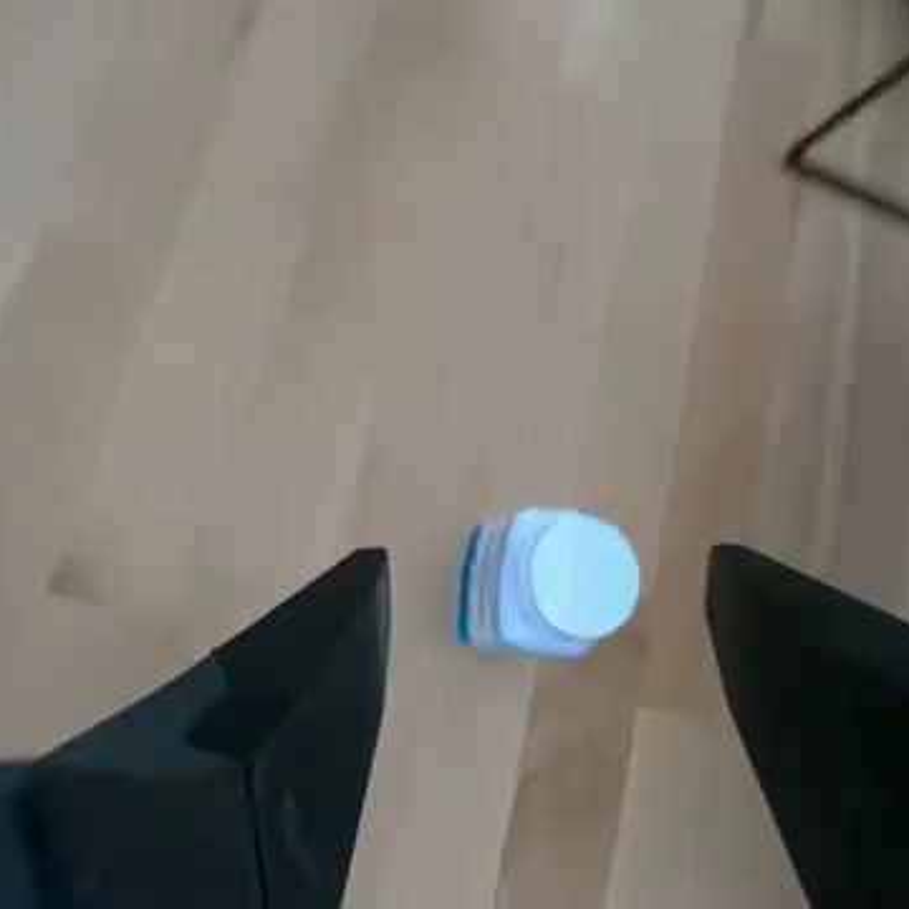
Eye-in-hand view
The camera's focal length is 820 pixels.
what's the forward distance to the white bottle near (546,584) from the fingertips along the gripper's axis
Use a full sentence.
The approach depth from the fingertips to the white bottle near (546,584) is about 128 mm.
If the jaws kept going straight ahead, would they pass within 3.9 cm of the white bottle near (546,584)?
no
